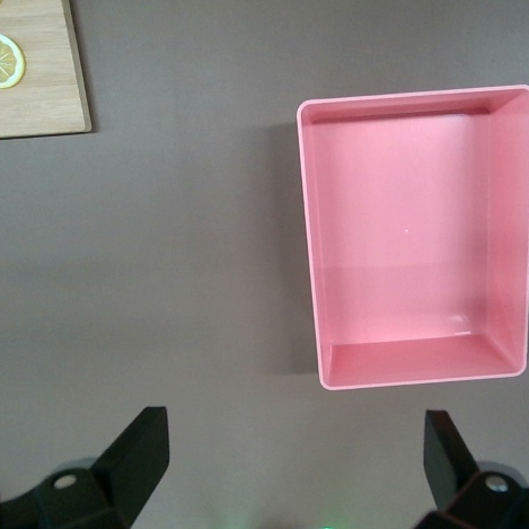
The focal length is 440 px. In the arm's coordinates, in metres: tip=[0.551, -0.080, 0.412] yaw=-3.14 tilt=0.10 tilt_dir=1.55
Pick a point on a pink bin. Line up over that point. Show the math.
Pink bin: at (419, 178)
Spot straight below the gripper: (317, 249)
Gap right in the picture ≈ 0.127 m
Gap up in the picture ≈ 0.075 m
Picture right, in the arm's axes = (cos(yaw), sin(yaw)) = (cos(-3.14), sin(-3.14)) = (-1.000, -0.002)
Picture up, in the arm's axes = (-sin(yaw), cos(yaw)) = (0.002, -1.000)
Move = gap right × picture right + gap up × picture up = 0.127 × (-1.000, -0.002) + 0.075 × (0.002, -1.000) = (-0.127, -0.075) m
New position = tip + move = (0.551, -0.080) + (-0.127, -0.075) = (0.424, -0.155) m
Length of the move = √((-0.127)² + (-0.075)²) = 0.147 m
Lined up before the move (within 0.02 m)? 0.147 ≥ 0.02, so no
